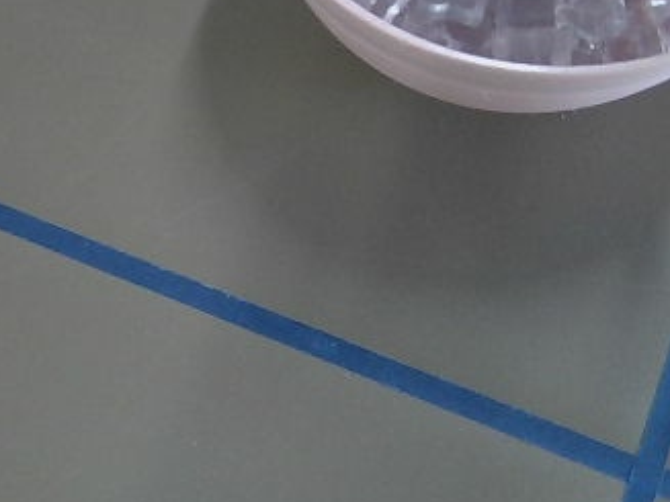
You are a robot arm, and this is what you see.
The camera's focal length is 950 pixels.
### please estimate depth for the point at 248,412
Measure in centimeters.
35 cm

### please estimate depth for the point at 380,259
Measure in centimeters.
36 cm

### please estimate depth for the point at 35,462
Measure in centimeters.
34 cm

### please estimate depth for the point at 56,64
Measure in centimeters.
39 cm

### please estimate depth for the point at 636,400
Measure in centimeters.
35 cm

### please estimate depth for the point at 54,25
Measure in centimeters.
39 cm

